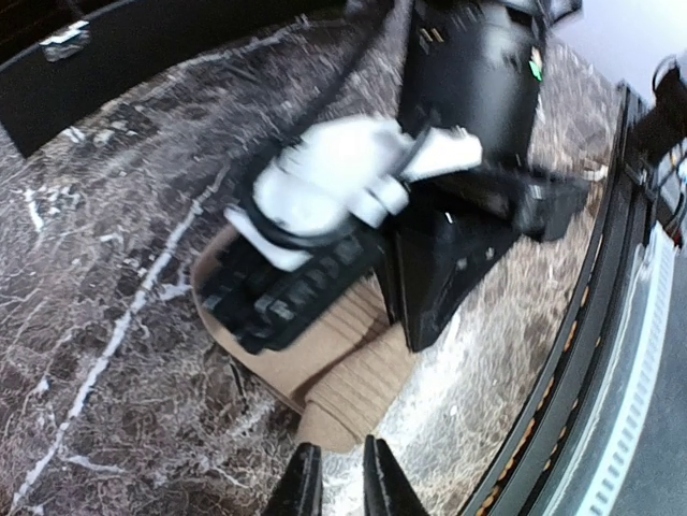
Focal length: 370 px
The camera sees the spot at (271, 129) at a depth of 24.3 centimetres.
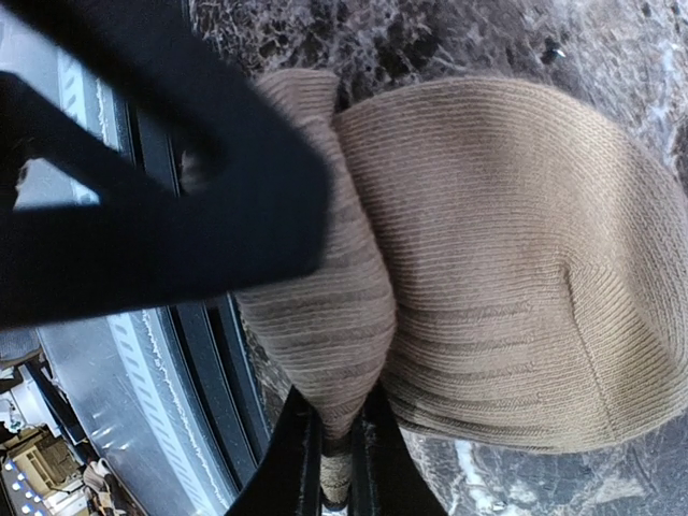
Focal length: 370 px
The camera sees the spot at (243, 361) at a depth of 13.2 centimetres.
